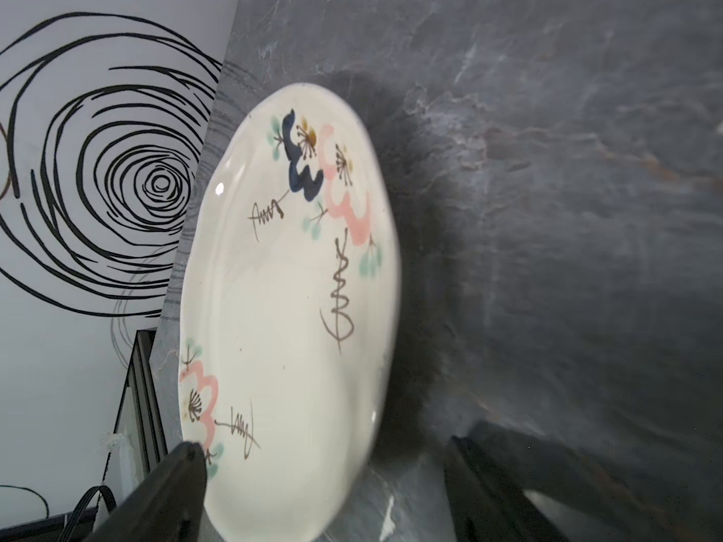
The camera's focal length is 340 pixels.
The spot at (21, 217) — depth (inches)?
Approximately 12.4 in.
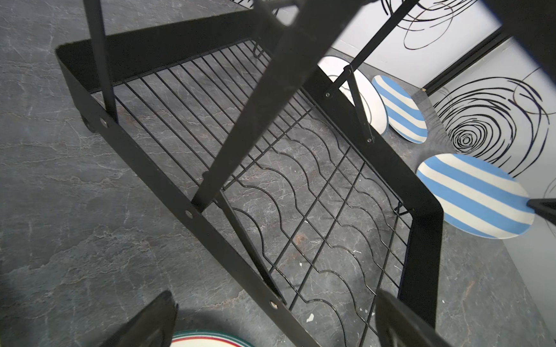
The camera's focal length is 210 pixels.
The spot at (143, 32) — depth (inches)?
Approximately 8.1 in.
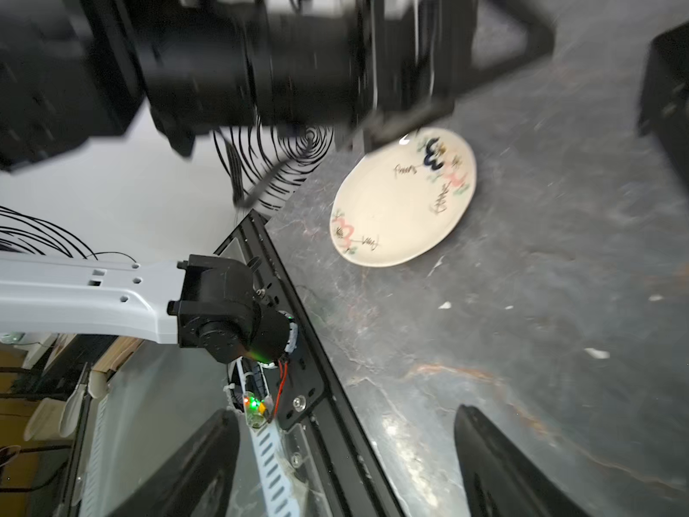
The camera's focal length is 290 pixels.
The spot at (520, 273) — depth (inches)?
Approximately 10.4 in.
